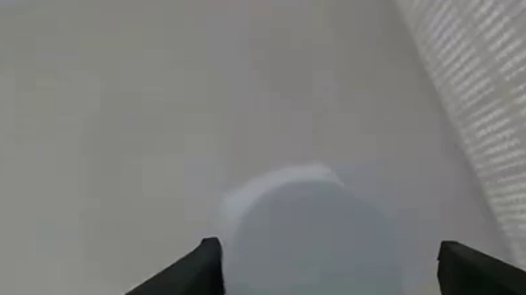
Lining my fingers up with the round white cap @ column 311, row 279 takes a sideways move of 0.8 cm to the left.
